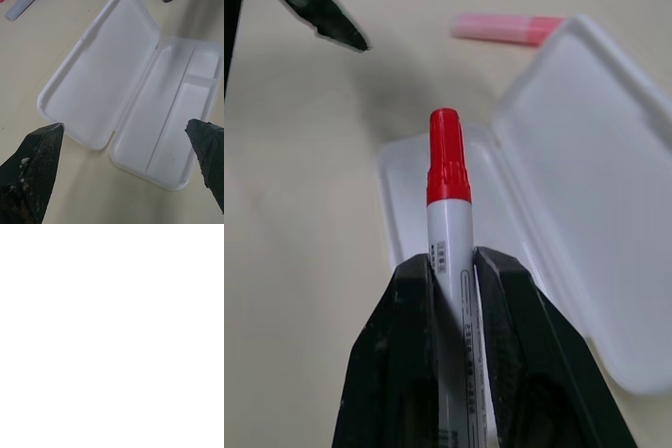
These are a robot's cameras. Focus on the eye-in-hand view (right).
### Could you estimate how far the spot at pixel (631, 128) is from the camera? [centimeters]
18.6 centimeters

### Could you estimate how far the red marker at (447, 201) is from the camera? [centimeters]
10.3 centimeters

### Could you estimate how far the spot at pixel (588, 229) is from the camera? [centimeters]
20.2 centimeters

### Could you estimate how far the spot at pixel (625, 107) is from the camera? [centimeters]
18.9 centimeters

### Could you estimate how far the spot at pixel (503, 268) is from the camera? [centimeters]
8.2 centimeters

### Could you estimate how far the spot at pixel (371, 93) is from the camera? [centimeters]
32.3 centimeters

